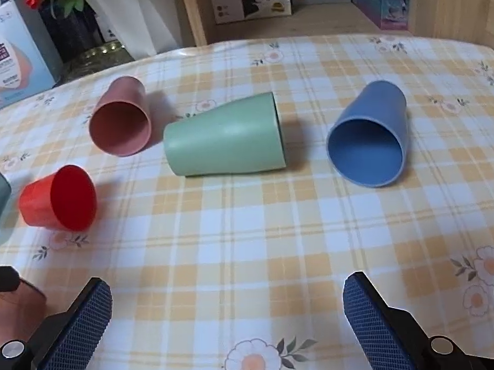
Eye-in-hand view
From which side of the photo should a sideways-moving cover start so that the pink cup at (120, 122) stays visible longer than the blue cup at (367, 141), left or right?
right
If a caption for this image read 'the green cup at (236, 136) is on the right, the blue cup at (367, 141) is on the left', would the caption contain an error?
yes
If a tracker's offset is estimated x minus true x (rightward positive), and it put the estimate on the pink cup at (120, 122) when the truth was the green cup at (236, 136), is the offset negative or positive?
negative
